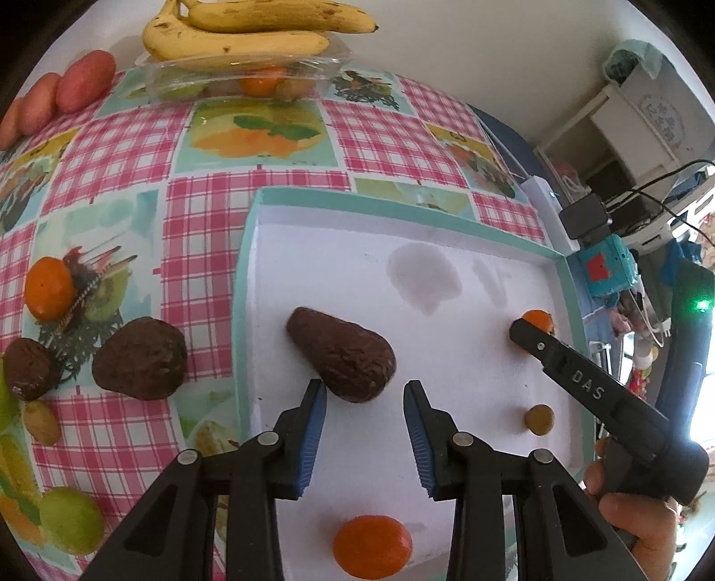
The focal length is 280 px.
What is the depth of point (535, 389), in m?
0.194
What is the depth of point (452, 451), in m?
0.071
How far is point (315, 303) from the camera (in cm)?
14.3
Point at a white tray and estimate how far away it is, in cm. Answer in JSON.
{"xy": [373, 263], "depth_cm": 16.5}
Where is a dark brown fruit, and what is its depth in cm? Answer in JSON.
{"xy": [353, 359], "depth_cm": 11.4}
